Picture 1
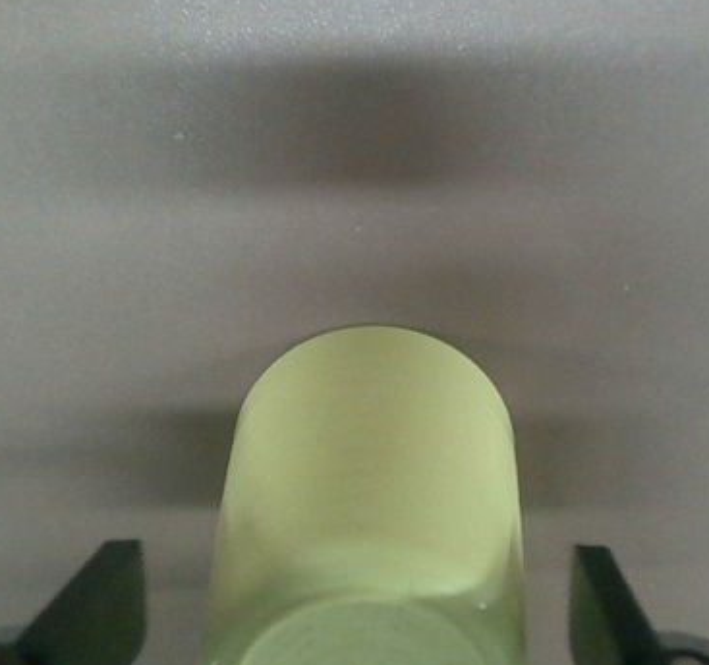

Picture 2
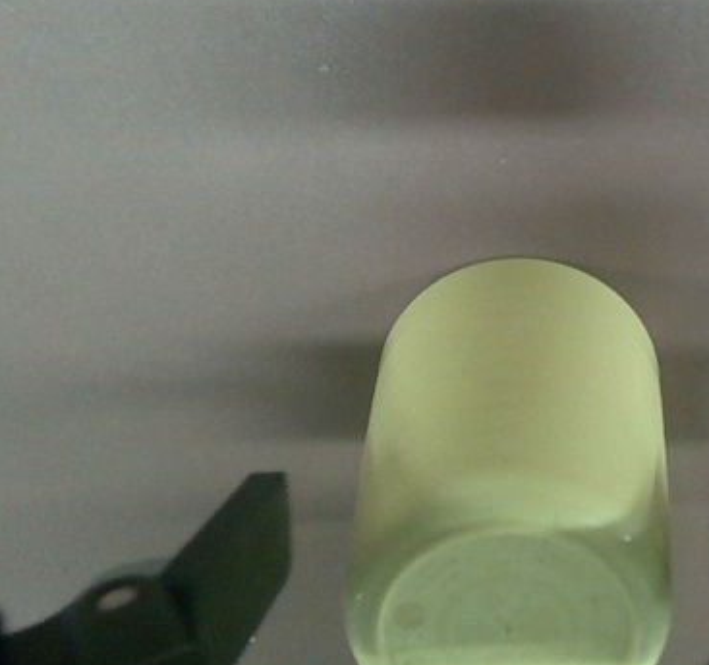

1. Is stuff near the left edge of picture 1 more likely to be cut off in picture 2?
no
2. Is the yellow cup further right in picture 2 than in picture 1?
yes
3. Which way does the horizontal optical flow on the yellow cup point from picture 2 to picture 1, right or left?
left
